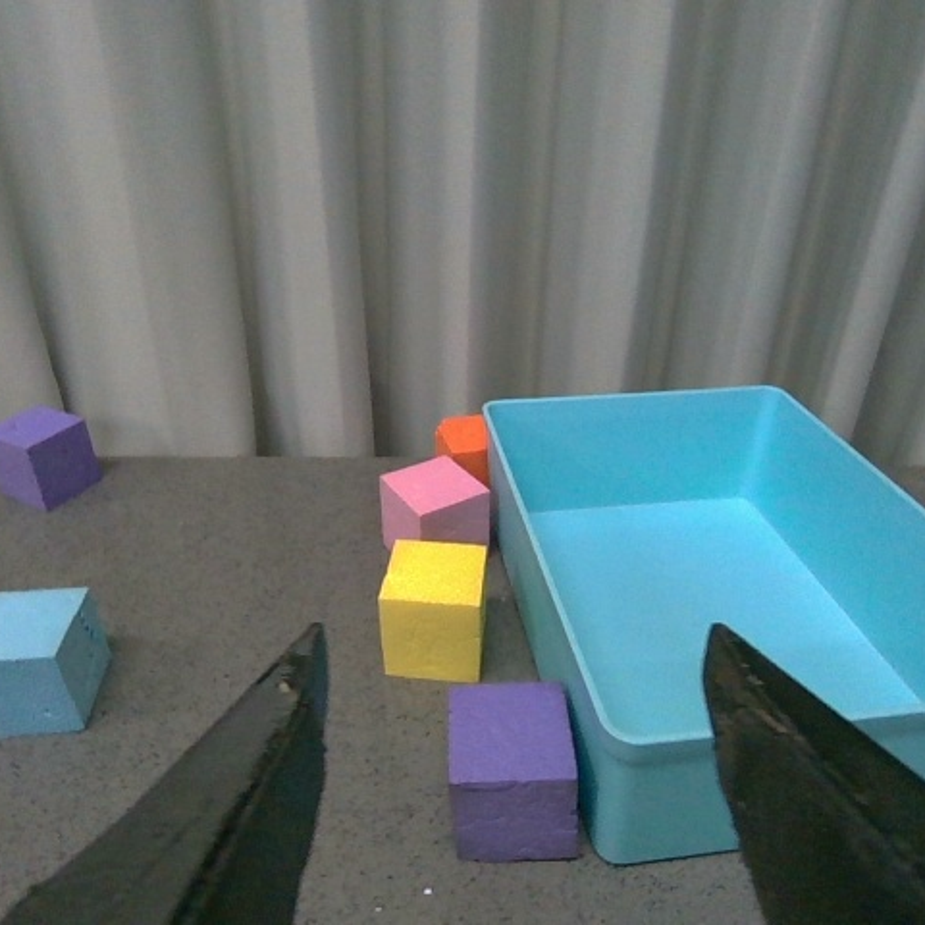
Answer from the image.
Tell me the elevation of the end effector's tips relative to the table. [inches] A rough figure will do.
About 11 inches
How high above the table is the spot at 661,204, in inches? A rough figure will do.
About 9 inches
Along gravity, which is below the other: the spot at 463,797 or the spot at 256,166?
The spot at 463,797
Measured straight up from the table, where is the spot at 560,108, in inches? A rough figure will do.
About 11 inches
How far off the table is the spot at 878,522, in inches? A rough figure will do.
About 3 inches
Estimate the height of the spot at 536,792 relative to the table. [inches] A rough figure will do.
About 2 inches
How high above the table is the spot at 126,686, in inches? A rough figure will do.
About 0 inches
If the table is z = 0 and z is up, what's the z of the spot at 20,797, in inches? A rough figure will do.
About 0 inches
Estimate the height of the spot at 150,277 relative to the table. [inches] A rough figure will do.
About 7 inches
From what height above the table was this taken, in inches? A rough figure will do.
About 14 inches
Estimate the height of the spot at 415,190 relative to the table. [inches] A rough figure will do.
About 9 inches
